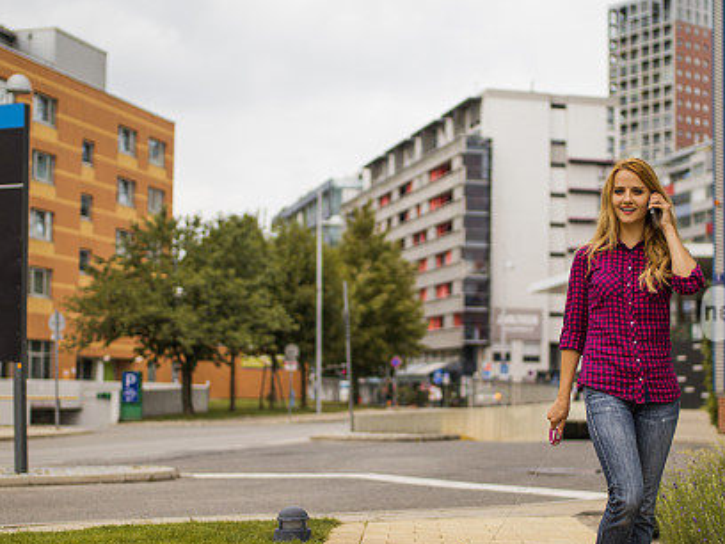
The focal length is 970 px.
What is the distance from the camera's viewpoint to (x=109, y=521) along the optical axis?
8363mm

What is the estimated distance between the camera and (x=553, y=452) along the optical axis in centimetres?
1786

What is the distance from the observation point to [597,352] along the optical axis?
436 centimetres

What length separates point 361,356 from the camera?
54.5m

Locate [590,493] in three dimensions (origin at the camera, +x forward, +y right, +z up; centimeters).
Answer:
(1104, 263, -255)

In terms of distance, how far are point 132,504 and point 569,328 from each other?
672 cm

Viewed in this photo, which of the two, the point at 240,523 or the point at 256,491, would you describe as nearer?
the point at 240,523

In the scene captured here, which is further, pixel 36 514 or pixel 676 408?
pixel 36 514

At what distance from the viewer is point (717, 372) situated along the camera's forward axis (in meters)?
20.8

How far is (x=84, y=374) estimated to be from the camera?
4780 cm

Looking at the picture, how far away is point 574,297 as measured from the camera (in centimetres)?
449

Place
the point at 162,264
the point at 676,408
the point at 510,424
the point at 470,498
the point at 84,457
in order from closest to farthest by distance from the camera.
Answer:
the point at 676,408
the point at 470,498
the point at 84,457
the point at 510,424
the point at 162,264

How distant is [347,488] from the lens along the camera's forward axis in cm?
1185

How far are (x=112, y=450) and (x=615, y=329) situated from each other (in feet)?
53.8

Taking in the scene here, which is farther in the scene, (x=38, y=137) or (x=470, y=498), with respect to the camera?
(x=38, y=137)

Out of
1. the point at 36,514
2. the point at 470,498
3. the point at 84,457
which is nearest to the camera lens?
the point at 36,514

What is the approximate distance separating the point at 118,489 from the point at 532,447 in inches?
435

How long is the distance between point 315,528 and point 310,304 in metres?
43.2

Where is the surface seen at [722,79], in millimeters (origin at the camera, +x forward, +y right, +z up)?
(21190, 7828, 4179)

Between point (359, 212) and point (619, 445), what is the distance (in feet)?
187

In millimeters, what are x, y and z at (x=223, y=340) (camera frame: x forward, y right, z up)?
(37704, -5389, -2670)

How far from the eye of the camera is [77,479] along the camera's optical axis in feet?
40.0

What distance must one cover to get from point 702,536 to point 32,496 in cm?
764
